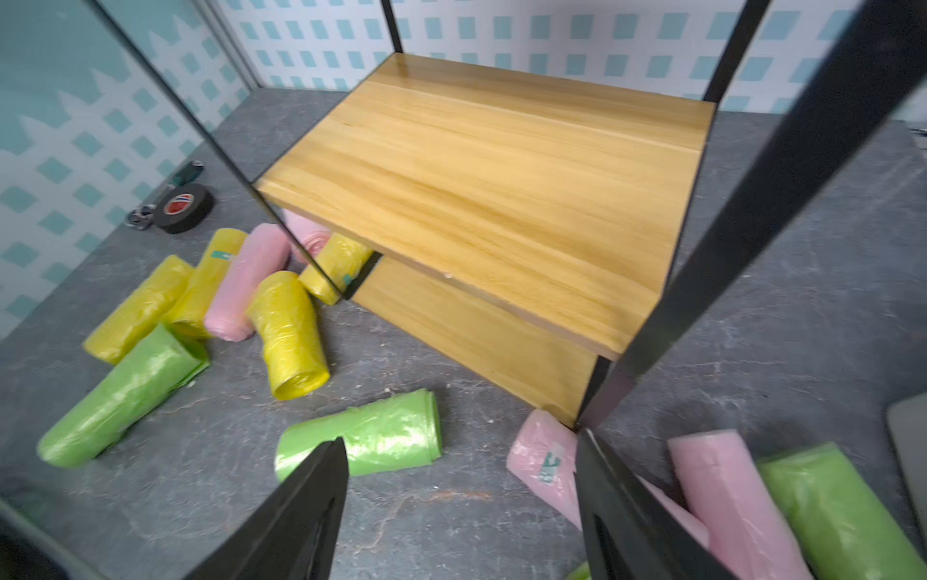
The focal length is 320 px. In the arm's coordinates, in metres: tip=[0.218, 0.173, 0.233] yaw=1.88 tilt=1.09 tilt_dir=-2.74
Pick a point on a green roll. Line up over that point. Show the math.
Green roll: pixel (165, 359)
Going straight down, the gripper lands at: (502, 507)
Gap right in the picture ≈ -0.351 m
Gap up in the picture ≈ 0.121 m
Picture right, in the arm's axes = (cos(yaw), sin(yaw)) = (cos(1.88), sin(1.88)) = (-0.304, 0.953)
Picture up, in the arm's axes = (-sin(yaw), cos(yaw)) = (-0.953, -0.304)
Move = gap right × picture right + gap up × picture up = -0.351 × (-0.304, 0.953) + 0.121 × (-0.953, -0.304) = (-0.009, -0.371) m
Goal = tip + move = (0.218, 0.173) + (-0.009, -0.371) = (0.209, -0.198) m
Length of the move = √((-0.009)² + (-0.371)²) = 0.371 m
Lined up before moving (within 0.02 m)? 0.371 ≥ 0.02, so no
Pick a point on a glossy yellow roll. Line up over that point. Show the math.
Glossy yellow roll: pixel (185, 317)
Going straight down, the gripper lands at: (502, 507)
Gap right in the picture ≈ -0.346 m
Gap up in the picture ≈ 0.166 m
Picture right, in the arm's axes = (cos(yaw), sin(yaw)) = (cos(1.88), sin(1.88)) = (-0.304, 0.953)
Picture up, in the arm's axes = (-sin(yaw), cos(yaw)) = (-0.953, -0.304)
Move = gap right × picture right + gap up × picture up = -0.346 × (-0.304, 0.953) + 0.166 × (-0.953, -0.304) = (-0.053, -0.380) m
Goal = tip + move = (0.218, 0.173) + (-0.053, -0.380) = (0.165, -0.207) m
Length of the move = √((-0.053)² + (-0.380)²) = 0.384 m
Lined up before moving (within 0.02 m)? 0.384 ≥ 0.02, so no
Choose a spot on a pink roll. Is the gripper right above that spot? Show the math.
Pink roll: pixel (262, 256)
Going straight down, the gripper lands at: (502, 507)
Gap right in the picture ≈ -0.282 m
Gap up in the picture ≈ 0.244 m
Picture right, in the arm's axes = (cos(yaw), sin(yaw)) = (cos(1.88), sin(1.88)) = (-0.304, 0.953)
Picture up, in the arm's axes = (-sin(yaw), cos(yaw)) = (-0.953, -0.304)
Move = gap right × picture right + gap up × picture up = -0.282 × (-0.304, 0.953) + 0.244 × (-0.953, -0.304) = (-0.147, -0.343) m
Goal = tip + move = (0.218, 0.173) + (-0.147, -0.343) = (0.071, -0.170) m
Length of the move = √((-0.147)² + (-0.343)²) = 0.373 m
Lined up (within 0.02 m)? 0.373 ≥ 0.02, so no
